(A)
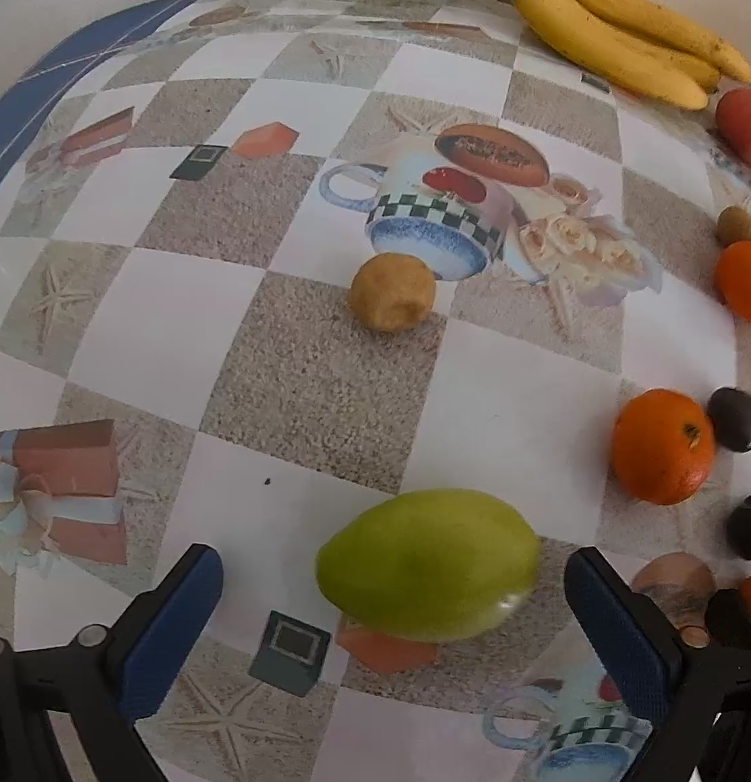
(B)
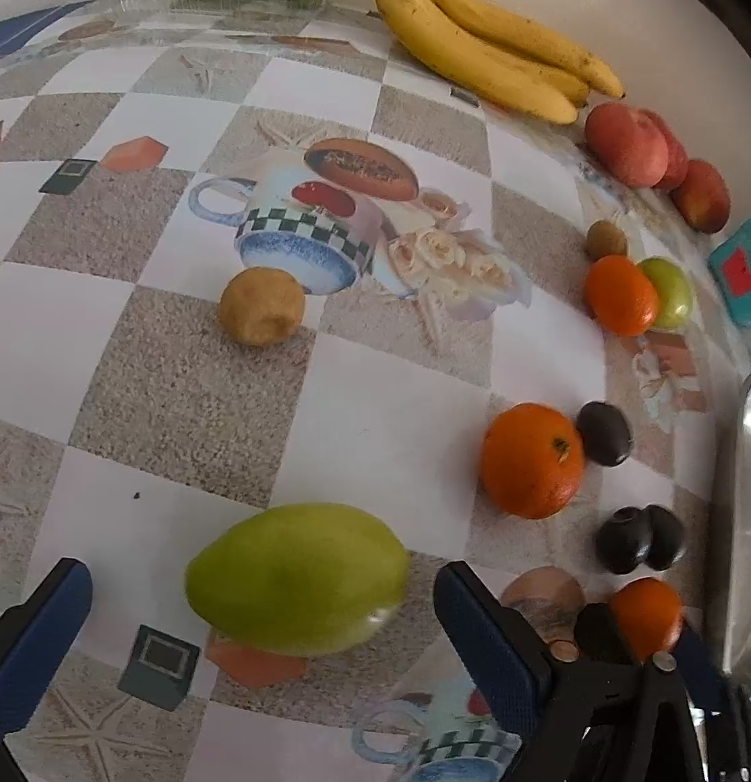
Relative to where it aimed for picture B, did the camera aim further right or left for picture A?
left

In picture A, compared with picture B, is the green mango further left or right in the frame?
right

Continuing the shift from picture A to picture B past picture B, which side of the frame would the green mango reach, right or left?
left

